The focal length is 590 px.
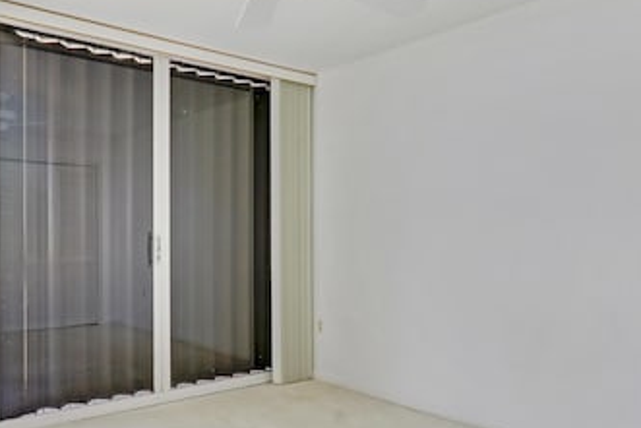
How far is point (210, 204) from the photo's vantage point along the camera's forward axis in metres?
4.34

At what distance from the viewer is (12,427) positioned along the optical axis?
3.27 metres

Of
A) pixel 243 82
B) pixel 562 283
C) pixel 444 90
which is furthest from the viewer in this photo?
pixel 243 82

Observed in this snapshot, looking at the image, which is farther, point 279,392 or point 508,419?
point 279,392

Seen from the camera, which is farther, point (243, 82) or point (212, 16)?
point (243, 82)

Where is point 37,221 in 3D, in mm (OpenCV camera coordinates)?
(-1680, 51, 3455)

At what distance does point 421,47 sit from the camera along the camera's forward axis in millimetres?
4012

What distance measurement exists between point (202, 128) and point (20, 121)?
49.5 inches

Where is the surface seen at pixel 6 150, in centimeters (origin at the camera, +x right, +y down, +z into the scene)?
(-180, -36, 336)

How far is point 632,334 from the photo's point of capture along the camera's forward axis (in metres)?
2.95

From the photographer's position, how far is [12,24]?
133 inches

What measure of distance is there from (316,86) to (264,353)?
7.04ft

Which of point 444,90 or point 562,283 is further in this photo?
point 444,90

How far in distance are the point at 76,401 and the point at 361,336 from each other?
2.00 m

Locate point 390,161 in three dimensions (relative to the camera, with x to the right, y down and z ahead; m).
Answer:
(0.48, -0.35, 4.20)

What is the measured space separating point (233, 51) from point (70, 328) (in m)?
2.15

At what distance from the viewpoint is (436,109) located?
391cm

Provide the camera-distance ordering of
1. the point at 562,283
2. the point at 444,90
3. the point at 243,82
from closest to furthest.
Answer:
the point at 562,283, the point at 444,90, the point at 243,82

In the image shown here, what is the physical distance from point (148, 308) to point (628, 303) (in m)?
2.84

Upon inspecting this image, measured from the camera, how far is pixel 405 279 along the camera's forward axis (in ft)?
13.3

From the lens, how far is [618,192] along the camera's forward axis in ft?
9.98

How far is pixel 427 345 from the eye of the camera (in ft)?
12.7

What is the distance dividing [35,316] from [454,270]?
8.39ft
